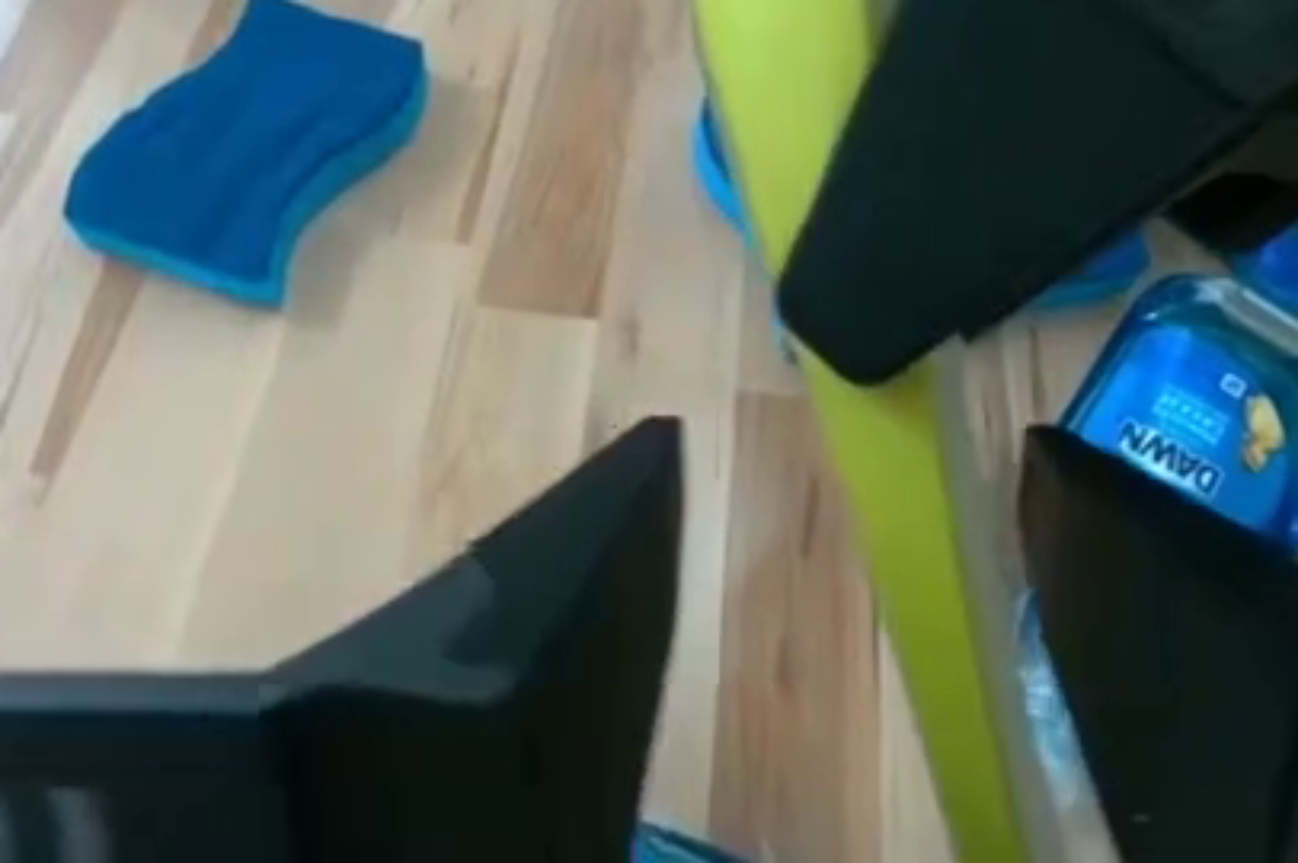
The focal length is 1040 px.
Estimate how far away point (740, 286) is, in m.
0.344
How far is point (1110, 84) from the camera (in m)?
0.081
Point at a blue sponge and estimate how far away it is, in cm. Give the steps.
Position in the image: (218, 164)
Endpoints: (171, 80), (328, 202)
Apparent size = √((328 − 171)² + (202 − 80)²) = 199 px
True size ≈ 6.5 cm
Depth = focal length × true size / apparent size = 1040 × 6.5 / 199 = 34.0 cm
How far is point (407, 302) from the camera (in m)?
0.321
